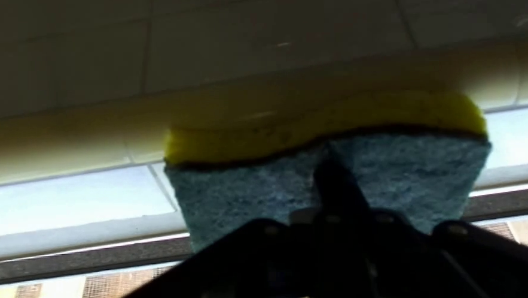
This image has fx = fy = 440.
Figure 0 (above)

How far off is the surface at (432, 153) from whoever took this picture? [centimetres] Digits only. 16.2
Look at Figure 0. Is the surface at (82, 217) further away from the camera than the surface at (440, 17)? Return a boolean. True
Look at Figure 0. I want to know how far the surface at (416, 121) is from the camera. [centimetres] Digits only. 15.8
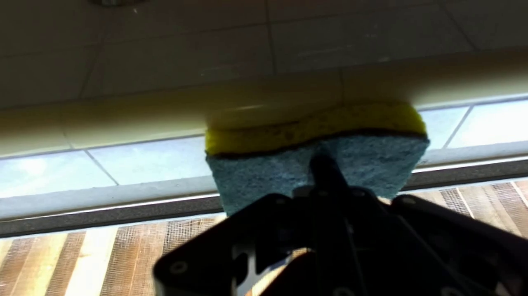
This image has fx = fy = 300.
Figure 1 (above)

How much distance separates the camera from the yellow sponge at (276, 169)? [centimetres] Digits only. 16.5
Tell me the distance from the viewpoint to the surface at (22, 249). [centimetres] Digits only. 161.3
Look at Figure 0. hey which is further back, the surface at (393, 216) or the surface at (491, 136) surface at (491, 136)
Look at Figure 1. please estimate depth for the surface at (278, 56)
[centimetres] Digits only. 17.3
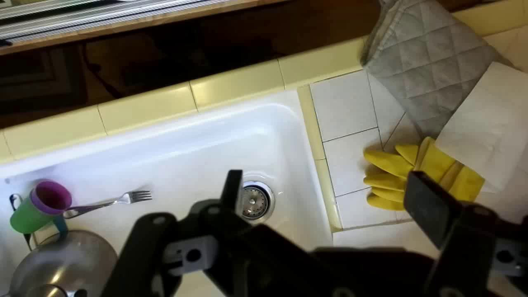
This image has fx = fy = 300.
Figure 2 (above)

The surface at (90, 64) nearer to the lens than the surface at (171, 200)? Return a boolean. False
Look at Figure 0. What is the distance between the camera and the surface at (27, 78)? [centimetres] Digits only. 19.0
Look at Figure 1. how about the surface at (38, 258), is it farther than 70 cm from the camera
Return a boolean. True
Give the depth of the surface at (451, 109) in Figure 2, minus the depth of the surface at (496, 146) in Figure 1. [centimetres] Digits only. 23.3
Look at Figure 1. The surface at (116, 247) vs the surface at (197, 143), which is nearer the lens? surface at (197, 143)
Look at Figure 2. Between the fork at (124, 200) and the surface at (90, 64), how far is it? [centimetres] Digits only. 83.7
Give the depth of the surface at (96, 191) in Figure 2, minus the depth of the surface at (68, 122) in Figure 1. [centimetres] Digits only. 50.2
